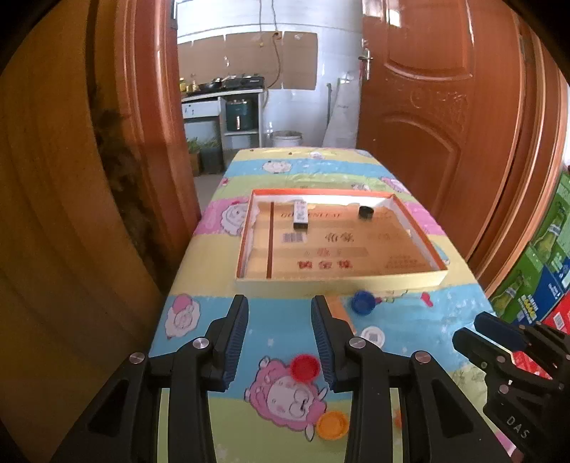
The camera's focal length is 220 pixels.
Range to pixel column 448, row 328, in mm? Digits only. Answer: 219
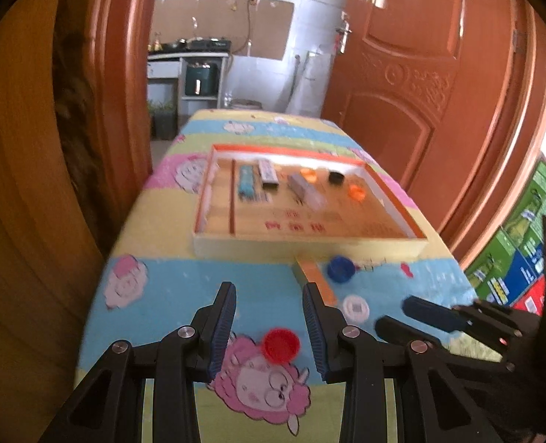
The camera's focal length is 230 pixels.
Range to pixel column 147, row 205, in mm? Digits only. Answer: 279
